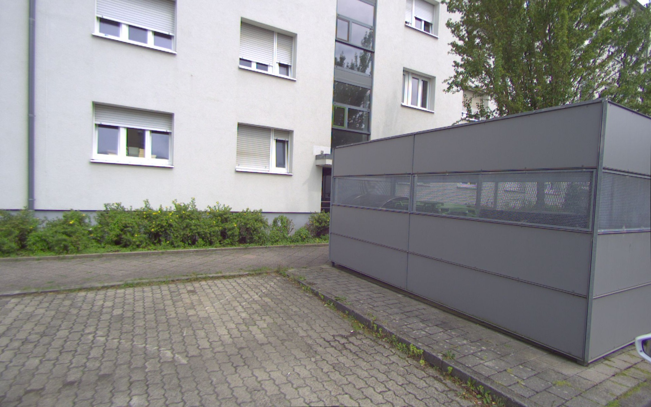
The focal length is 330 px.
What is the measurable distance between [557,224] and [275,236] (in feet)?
22.1

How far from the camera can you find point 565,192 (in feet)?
10.0

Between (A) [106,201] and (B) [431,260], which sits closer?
(B) [431,260]

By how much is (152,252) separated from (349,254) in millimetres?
3991

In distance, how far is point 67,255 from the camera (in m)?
6.06

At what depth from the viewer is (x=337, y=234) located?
642cm

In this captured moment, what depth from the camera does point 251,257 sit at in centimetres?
661

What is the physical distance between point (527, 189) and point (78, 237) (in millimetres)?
7616

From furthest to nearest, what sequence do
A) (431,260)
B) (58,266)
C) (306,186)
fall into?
(306,186), (58,266), (431,260)

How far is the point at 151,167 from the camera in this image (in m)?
8.42

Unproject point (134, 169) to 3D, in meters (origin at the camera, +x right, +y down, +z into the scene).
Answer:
(-4.79, -0.86, 8.25)

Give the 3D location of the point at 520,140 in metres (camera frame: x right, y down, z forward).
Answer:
(1.96, -0.64, 3.40)

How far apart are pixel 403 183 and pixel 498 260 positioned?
170cm

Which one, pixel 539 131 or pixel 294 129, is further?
pixel 294 129

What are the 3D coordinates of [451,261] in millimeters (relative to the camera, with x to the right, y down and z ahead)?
(1508, 653, 4075)

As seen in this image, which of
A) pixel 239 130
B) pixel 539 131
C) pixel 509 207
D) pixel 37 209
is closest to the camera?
pixel 539 131

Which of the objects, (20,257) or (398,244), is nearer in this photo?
(398,244)

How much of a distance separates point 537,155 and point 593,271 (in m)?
1.12

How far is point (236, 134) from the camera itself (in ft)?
32.0

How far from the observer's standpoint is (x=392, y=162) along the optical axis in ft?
16.7

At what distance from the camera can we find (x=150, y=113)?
8556mm

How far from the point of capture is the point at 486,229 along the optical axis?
3.71 meters

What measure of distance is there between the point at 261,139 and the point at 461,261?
24.7 ft
